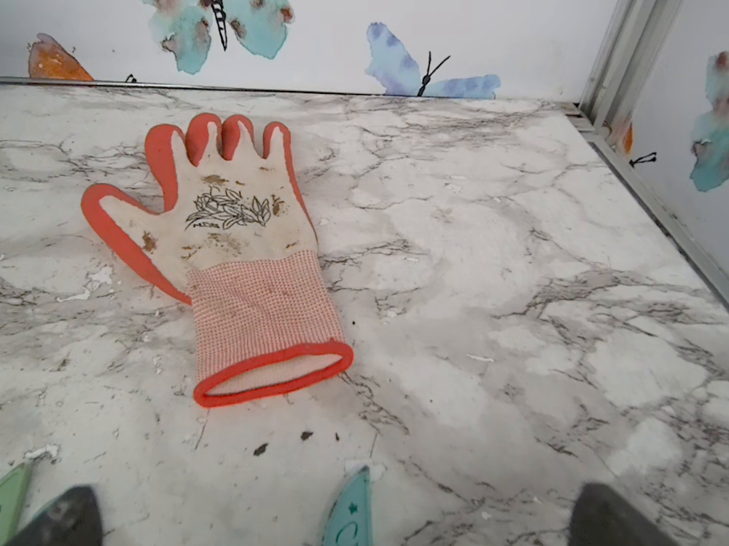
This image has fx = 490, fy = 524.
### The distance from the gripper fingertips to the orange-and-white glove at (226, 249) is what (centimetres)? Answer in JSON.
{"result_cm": 17.6}

